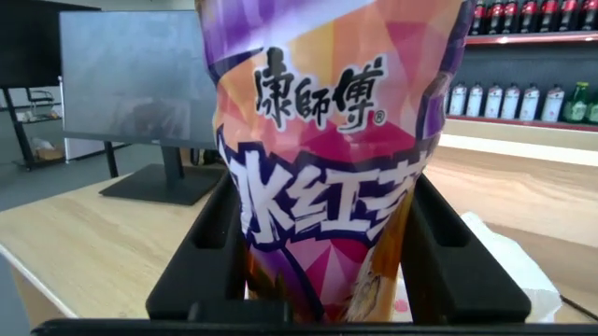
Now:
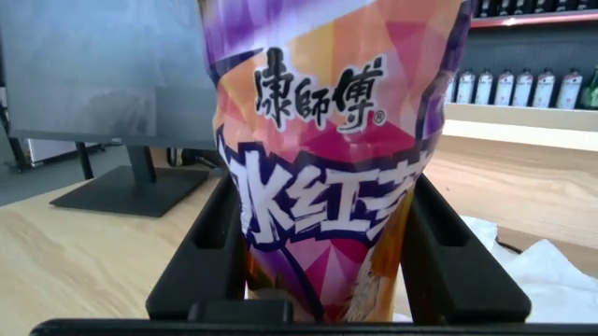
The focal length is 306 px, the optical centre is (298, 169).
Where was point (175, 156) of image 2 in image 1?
[197, 156]
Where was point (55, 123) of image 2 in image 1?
[103, 126]
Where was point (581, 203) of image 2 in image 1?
[529, 197]
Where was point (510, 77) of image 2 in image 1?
[499, 90]
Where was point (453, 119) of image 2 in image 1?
hidden
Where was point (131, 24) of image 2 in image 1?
[171, 47]
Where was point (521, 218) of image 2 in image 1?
[485, 211]
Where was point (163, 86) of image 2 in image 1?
[196, 98]
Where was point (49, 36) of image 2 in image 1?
[102, 55]
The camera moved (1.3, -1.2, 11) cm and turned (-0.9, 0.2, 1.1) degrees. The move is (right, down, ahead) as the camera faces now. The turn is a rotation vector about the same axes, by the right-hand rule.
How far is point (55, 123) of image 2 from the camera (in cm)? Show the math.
Match in image 1: (103, 126)
Lens distortion: small
Corrected for the turn = (103, 126) rotated by (0.9, -0.2, -1.1) degrees = (100, 125)
Parallax in x = 100 − 55 = 45 px
Pixels from centre = 100 − 298 = -198 px
Depth = (focal length × move right − pixels from centre × move ahead) ÷ parallax = (306 × 1.3 − (-198) × 11) ÷ 45 = (397.8 − (-2178)) ÷ 45 = 2575.8 ÷ 45 = 57.2 cm
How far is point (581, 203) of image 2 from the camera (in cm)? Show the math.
Match in image 1: (529, 197)
Lens distortion: small
Corrected for the turn = (529, 197) rotated by (0.9, -0.2, -1.1) degrees = (527, 188)
Parallax in x = 527 − 581 = -54 px
Pixels from centre = 527 − 298 = 229 px
Depth = (focal length × move right − pixels from centre × move ahead) ÷ parallax = (306 × 1.3 − 229 × 11) ÷ (-54) = (397.8 − 2519) ÷ (-54) = -2121.2 ÷ (-54) = 39.3 cm
